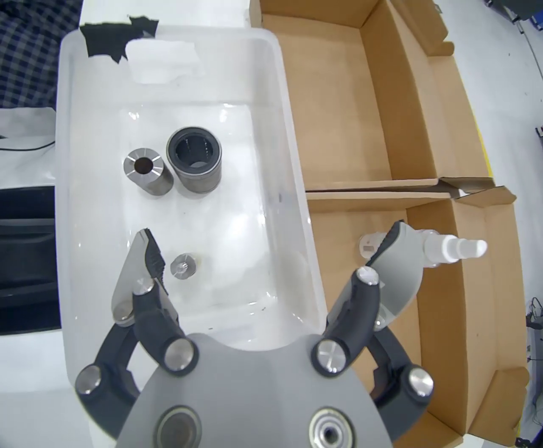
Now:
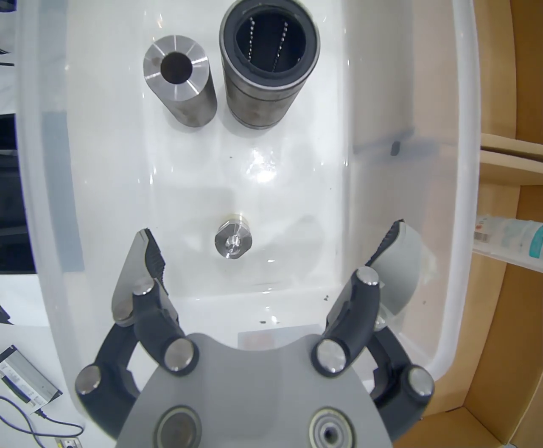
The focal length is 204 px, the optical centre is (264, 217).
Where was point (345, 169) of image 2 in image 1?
[265, 214]
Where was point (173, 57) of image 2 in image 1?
[142, 159]
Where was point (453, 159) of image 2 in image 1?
[296, 200]
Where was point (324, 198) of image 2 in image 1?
[254, 234]
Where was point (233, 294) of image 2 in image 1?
[192, 315]
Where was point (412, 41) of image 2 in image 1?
[276, 139]
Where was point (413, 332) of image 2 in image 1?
[307, 312]
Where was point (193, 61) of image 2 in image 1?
[153, 160]
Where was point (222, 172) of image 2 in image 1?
[179, 223]
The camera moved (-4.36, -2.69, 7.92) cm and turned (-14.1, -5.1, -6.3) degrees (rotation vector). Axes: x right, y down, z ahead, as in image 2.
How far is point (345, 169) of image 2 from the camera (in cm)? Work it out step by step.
Same point in image 1: (265, 214)
Lens distortion: small
Corrected for the turn = (265, 214) rotated by (14.1, 5.1, 6.3) degrees = (287, 164)
Shift in x = 287 - 345 = -58 px
Pixels from centre = 287 - 264 = 23 px
Depth = (focal length * move right - pixels from centre * move ahead) / shift = (204 * (-4.36) - 23 * 7.92) / (-58) = (-889.44 - 182.16) / (-58) = -1071.6 / (-58) = 18.5 cm
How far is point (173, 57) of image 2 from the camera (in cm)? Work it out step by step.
Same point in image 1: (142, 159)
Lens distortion: too large to triangulate
Depth ≈ 11.3 cm
